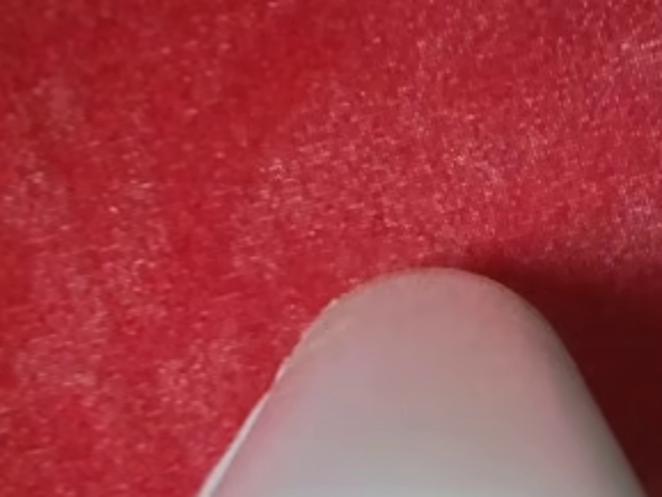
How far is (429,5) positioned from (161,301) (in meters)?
0.070

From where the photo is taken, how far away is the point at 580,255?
0.243 m

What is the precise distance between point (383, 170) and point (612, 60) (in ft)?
0.141

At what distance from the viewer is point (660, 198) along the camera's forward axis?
0.790ft

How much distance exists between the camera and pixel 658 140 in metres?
0.240

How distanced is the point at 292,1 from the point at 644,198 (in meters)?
0.069

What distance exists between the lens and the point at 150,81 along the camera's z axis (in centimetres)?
24.7

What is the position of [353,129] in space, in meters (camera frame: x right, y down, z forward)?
(0.004, -0.021, 0.244)

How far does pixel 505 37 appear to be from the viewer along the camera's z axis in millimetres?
240

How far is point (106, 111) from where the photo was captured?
0.249 metres

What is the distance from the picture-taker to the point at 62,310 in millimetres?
254

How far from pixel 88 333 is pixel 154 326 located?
0.49 inches

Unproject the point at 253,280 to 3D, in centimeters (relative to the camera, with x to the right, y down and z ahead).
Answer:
(-1.4, 0.6, 25.0)

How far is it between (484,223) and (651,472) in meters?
0.055

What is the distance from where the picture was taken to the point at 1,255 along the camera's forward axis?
254mm

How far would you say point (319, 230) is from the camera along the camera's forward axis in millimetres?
247

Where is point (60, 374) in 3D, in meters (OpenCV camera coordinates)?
(-0.050, 0.023, 0.256)
